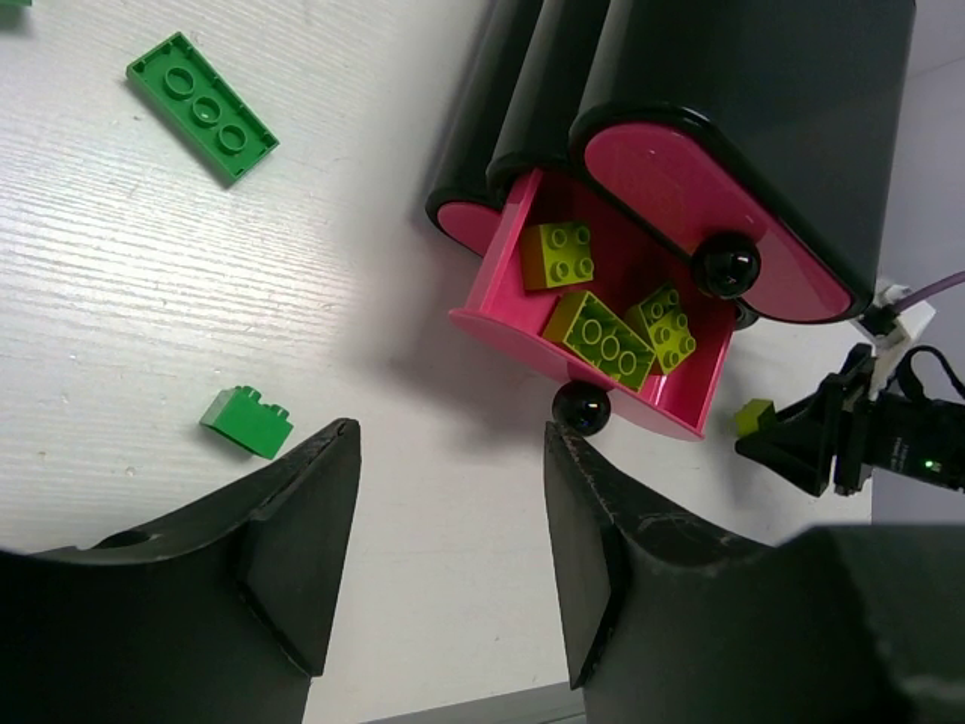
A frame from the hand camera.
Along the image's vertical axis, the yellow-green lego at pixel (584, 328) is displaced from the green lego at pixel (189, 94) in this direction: down.
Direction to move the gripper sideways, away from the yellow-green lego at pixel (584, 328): left.
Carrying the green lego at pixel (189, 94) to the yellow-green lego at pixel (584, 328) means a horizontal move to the right in the frame.
